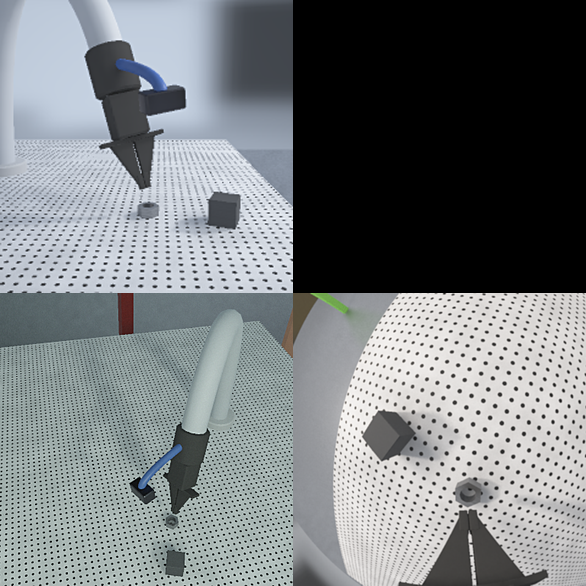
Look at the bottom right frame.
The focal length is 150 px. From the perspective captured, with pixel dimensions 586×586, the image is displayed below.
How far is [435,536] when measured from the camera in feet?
0.562

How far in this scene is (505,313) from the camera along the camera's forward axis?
0.378 feet

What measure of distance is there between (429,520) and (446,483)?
0.060 metres

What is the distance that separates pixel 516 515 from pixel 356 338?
1.846 metres

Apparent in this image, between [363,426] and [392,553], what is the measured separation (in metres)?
0.220

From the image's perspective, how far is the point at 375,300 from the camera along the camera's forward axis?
1.074 m

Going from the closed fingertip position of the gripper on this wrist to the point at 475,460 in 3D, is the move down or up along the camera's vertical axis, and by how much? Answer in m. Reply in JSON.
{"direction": "up", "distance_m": 0.043}

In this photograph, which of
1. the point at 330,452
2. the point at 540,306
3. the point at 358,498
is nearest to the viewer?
the point at 540,306

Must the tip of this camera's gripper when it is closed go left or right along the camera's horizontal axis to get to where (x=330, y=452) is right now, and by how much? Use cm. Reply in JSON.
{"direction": "left", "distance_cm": 130.8}

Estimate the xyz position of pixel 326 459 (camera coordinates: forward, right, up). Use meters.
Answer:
(1.461, -1.416, -0.247)

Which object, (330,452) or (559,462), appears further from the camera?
(330,452)

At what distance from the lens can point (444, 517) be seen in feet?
0.535

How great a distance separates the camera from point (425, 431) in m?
0.156

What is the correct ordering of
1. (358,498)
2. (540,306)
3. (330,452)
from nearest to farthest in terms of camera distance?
(540,306), (358,498), (330,452)

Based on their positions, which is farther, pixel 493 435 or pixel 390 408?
pixel 390 408

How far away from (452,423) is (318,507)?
2894 mm

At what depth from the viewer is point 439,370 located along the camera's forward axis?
0.145 metres

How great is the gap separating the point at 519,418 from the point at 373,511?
0.769 ft

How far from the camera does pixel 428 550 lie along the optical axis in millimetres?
179

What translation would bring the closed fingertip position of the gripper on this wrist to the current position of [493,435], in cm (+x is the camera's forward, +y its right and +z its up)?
(2.2, 3.0, 6.8)

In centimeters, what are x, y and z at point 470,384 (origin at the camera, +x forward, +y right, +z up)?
(13.8, 3.0, 5.5)

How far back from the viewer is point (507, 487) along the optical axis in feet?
0.457

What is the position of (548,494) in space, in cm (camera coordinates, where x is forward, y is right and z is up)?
(12.7, 12.1, -6.4)

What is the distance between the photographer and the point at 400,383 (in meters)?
0.158

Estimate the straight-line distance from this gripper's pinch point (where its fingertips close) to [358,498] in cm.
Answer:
18.0

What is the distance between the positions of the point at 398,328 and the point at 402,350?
41 mm
